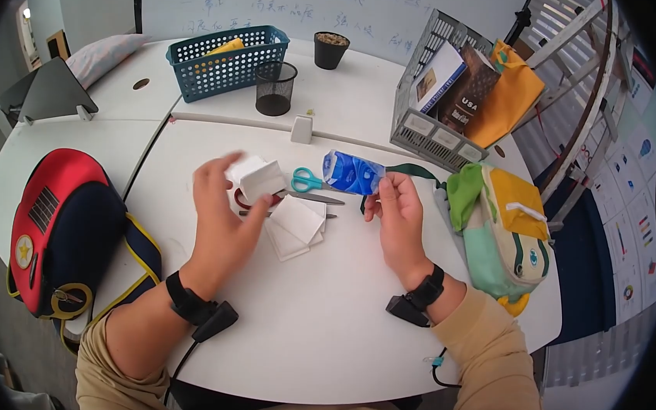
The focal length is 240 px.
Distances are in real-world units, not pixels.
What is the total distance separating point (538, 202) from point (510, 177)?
114 millimetres

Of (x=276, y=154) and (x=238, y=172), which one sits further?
(x=276, y=154)

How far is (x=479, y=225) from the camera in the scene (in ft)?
1.410

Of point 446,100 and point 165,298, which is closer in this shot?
point 165,298

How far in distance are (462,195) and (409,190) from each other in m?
0.166

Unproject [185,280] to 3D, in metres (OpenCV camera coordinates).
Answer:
(-0.170, 0.092, 0.236)

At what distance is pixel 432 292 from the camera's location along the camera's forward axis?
0.313 metres

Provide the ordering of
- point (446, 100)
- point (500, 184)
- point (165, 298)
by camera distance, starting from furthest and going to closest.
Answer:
point (446, 100) > point (500, 184) > point (165, 298)

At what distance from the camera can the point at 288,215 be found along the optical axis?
36.5 cm

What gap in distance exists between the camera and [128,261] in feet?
0.933

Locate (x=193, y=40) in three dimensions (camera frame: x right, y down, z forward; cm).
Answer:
(-33.8, -42.4, 42.6)

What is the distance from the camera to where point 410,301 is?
33.2 centimetres

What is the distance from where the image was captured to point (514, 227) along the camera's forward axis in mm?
367

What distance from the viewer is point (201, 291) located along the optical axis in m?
0.236

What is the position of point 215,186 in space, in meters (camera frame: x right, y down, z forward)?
(-0.141, -0.023, 0.274)

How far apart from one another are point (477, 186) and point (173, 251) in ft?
1.912

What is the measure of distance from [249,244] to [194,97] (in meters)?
0.426

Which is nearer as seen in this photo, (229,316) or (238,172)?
(229,316)

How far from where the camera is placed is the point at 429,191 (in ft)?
1.612

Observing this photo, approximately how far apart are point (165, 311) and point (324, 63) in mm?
719

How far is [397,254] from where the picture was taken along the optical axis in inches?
12.90

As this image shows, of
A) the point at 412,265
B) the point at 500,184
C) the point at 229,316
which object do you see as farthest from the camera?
the point at 500,184

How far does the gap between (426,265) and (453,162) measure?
32.5cm
